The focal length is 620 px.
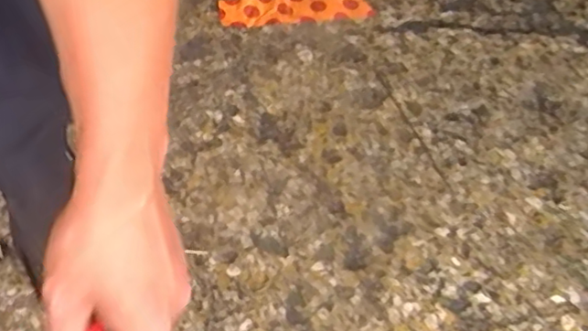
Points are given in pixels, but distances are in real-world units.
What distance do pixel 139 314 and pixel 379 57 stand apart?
2.027 feet

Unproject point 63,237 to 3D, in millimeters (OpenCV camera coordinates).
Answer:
(-123, 39, 323)

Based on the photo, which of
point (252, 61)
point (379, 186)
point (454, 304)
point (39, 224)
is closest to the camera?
point (39, 224)

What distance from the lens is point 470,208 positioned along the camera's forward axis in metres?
0.74

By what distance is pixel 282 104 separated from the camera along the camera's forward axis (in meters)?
0.79

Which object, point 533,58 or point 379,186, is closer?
point 379,186

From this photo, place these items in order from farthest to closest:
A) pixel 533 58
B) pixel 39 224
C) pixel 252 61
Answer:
1. pixel 533 58
2. pixel 252 61
3. pixel 39 224

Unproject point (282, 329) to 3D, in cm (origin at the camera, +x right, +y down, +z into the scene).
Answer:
(-1.7, 14.9, 62.0)

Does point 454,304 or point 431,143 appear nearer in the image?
point 454,304

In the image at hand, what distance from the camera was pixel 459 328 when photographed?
65.6cm

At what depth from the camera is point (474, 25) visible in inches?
37.12

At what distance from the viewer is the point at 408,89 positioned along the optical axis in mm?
843

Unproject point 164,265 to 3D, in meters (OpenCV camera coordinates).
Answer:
(-0.073, 0.055, 0.349)

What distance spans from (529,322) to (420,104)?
27.7 cm

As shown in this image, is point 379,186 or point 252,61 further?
point 252,61

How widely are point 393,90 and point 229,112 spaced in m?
0.22

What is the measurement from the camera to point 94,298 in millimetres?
331

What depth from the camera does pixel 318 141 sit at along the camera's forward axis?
2.529ft

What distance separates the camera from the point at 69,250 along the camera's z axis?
323 millimetres

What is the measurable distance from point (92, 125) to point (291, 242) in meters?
0.40

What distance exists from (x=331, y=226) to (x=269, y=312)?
4.79 inches

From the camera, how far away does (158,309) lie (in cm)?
34.4

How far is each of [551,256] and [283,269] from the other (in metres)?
0.28
